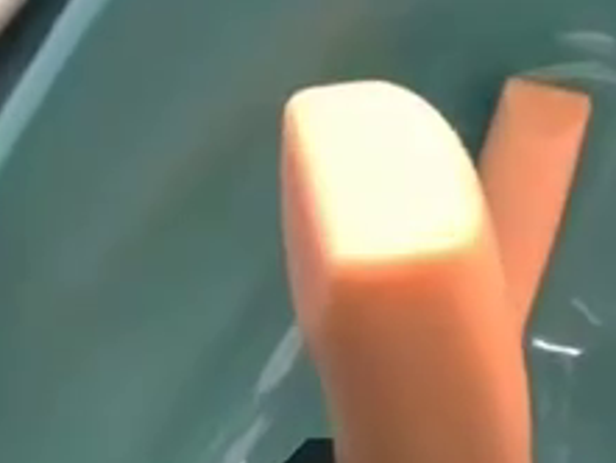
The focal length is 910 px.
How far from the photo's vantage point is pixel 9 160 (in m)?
0.087

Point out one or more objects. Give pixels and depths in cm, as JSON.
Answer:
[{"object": "orange-handled utensil", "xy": [402, 366], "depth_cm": 6.1}]

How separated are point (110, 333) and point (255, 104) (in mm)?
37

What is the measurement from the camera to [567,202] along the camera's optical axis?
19.0 centimetres

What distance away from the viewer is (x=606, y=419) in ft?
0.612

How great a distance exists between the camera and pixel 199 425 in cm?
18.5

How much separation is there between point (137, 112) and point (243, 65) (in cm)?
1.9

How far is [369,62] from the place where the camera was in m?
0.148

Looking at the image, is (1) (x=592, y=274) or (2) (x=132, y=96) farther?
(1) (x=592, y=274)

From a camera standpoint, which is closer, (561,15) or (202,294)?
(202,294)

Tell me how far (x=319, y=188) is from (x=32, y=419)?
0.073 m

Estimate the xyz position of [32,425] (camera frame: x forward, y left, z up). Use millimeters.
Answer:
(120, 37, -26)

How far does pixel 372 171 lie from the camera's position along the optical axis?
0.206 ft

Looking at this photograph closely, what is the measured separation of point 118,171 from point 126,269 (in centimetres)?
2.0

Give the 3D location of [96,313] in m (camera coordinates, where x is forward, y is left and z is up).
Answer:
(0.118, 0.028, -0.011)

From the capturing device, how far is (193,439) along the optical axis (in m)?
0.186

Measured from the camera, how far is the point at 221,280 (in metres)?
0.151

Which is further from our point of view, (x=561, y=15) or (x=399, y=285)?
(x=561, y=15)
